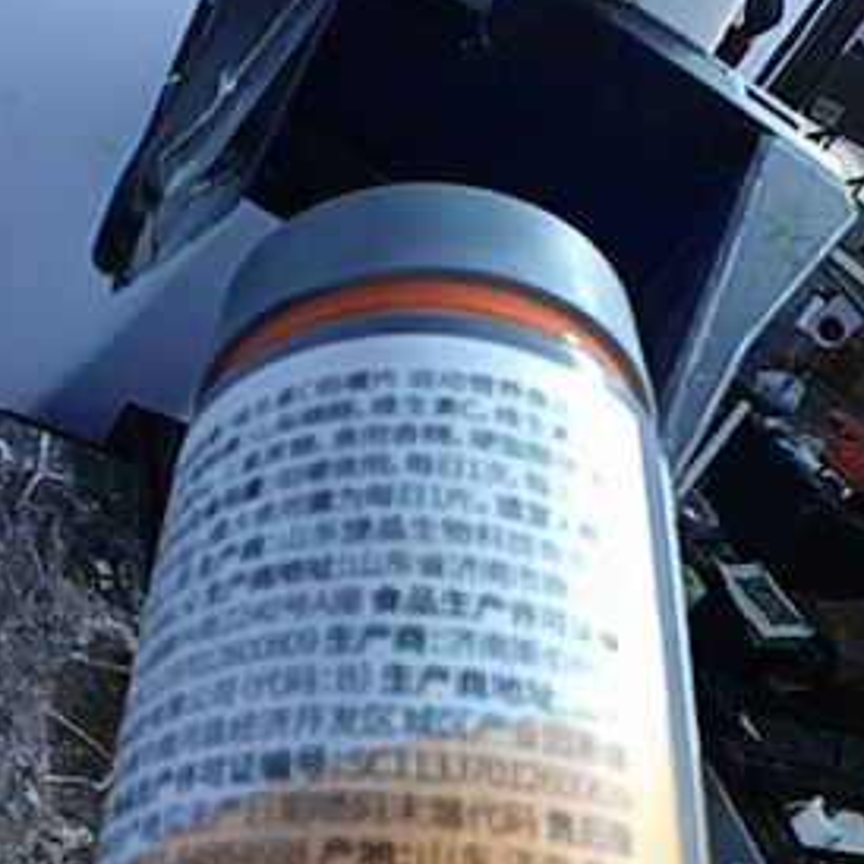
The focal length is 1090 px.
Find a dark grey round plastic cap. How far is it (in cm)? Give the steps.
Pixel: (386, 231)
Opposite edges: (239, 268), (614, 279)
Apparent size = sqrt((614 - 239)**2 + (279 - 268)**2) = 375 px
Real size ~ 4.0 cm
Depth = focal length * real size / apparent size = 1090 * 4.0 / 375 = 11.6 cm
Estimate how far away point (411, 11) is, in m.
0.184
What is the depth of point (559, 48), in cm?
17.2
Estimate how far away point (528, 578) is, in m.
0.081
